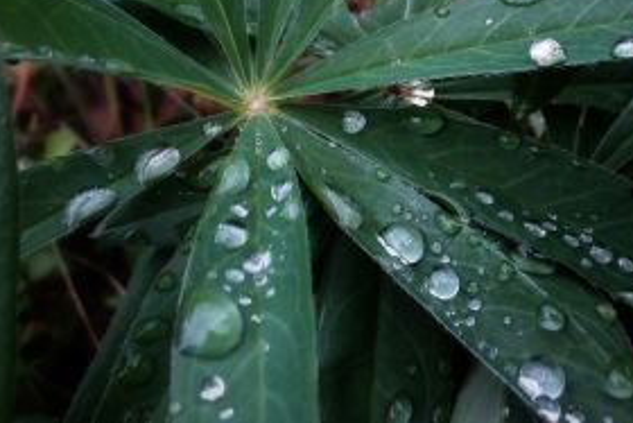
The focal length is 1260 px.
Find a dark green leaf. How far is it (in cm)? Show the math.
Pixel: (249, 295)
Endpoints: (240, 417), (261, 118)
Size in the image = √((261 - 240)² + (417 - 118)²) = 300 px
True size ≈ 3.3 cm
Distance = focal length × true size / size in the image = 1260 × 3.3 / 300 = 13.9 cm
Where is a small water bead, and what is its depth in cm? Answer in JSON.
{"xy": [211, 324], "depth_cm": 13.5}
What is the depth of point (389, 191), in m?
0.15
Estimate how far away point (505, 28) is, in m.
0.16
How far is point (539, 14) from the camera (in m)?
0.16
